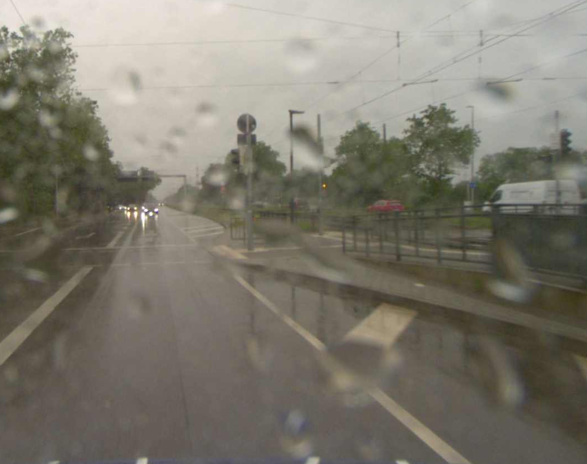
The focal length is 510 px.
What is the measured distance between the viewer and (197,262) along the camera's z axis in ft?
43.4

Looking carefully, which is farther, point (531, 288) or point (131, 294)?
point (131, 294)

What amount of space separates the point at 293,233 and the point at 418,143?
44.9 metres

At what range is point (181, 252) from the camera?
53.0 feet

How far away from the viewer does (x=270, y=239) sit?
17.5 meters

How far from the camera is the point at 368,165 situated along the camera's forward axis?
7112cm

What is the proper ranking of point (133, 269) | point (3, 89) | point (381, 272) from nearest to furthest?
point (381, 272), point (133, 269), point (3, 89)

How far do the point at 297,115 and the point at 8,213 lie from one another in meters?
20.6

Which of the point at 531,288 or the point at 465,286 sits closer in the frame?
the point at 531,288

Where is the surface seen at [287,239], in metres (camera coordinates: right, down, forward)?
(-0.39, 0.24, 17.70)

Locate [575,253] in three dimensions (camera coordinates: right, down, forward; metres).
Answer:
(2.99, 0.22, 6.94)

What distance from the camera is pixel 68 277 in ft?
35.7

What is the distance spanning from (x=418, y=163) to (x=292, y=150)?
148ft

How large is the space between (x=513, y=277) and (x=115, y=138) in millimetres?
68995

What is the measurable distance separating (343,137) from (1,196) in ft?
206

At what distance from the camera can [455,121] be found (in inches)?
2331

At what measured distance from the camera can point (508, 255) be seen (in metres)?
8.00

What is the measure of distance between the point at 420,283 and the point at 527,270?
2.35 m

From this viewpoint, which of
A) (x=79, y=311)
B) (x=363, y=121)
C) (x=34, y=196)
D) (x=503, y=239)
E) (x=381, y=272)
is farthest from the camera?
(x=363, y=121)

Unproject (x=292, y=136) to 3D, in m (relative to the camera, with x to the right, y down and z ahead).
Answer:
(-0.21, -3.43, 18.77)

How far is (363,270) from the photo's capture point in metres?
11.5

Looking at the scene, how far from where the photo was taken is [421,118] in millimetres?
59438

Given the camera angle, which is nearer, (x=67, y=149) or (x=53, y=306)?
(x=53, y=306)
